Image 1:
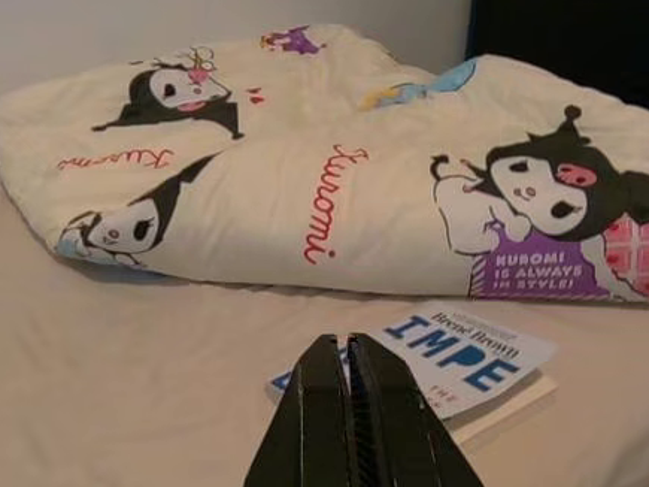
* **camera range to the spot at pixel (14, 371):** 54.5 cm.
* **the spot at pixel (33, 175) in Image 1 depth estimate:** 78.8 cm.
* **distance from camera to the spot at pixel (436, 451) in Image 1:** 8.0 cm.
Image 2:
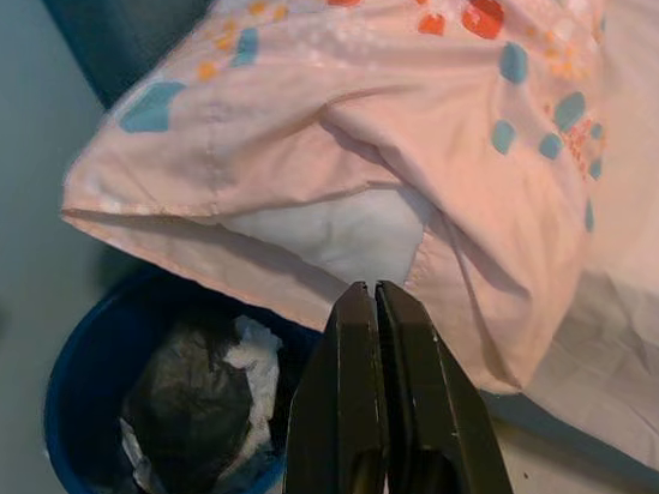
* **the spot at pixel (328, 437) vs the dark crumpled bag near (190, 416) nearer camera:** The spot at pixel (328, 437).
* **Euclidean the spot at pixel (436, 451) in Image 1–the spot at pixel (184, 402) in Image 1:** 46.3 cm.
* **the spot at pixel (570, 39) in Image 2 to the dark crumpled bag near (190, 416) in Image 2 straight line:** 56.1 cm.
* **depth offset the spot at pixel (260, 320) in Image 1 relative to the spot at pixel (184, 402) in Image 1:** 9.9 cm.
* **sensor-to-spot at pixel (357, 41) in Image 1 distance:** 105.5 cm.
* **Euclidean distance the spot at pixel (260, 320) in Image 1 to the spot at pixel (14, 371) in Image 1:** 23.8 cm.
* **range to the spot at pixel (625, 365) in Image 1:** 54.4 cm.
